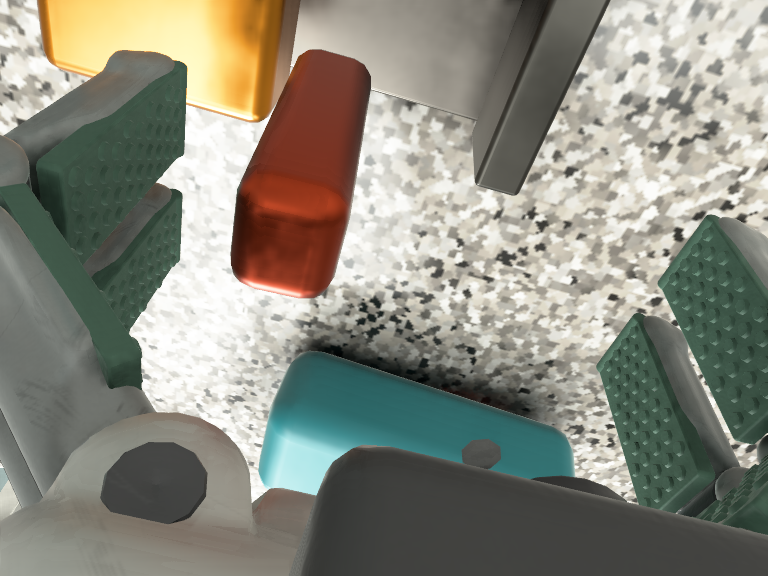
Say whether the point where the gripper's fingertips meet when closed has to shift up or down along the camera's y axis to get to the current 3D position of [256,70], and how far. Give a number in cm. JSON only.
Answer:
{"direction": "up", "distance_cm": 4.2}

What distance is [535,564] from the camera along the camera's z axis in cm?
2.7

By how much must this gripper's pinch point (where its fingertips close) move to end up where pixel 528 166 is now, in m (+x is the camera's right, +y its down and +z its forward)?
(0.035, -0.025, 0.040)

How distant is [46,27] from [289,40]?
59mm

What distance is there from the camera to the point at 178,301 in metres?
0.29

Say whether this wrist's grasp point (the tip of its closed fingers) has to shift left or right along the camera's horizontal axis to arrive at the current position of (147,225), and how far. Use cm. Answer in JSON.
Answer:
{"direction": "left", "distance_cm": 5.9}

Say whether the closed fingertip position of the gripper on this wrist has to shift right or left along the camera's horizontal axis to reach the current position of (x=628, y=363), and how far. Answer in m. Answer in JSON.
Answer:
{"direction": "right", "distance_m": 0.050}

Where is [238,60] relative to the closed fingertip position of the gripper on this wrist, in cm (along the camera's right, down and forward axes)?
(-4.5, -4.4, 0.8)

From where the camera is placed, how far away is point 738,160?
22.0 centimetres

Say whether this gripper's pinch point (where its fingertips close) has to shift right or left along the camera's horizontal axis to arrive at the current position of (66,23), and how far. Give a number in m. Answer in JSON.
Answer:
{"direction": "left", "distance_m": 0.087}

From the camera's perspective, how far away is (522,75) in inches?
6.25

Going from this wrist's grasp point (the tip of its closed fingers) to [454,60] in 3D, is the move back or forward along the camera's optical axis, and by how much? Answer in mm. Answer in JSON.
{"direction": "forward", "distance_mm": 59}

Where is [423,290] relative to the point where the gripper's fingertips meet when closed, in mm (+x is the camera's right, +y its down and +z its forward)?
(10, 13, 140)

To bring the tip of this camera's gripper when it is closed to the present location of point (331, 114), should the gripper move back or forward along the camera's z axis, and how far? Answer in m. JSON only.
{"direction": "back", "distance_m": 0.053}

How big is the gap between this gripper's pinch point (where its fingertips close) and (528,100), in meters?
0.06

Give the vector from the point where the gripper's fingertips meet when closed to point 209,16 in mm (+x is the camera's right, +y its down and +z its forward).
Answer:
(-51, -52, 2)

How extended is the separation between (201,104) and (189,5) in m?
0.02

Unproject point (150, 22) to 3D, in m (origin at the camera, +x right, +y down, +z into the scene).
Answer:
(-0.056, -0.064, 0.139)

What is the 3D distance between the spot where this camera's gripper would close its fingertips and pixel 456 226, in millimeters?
118
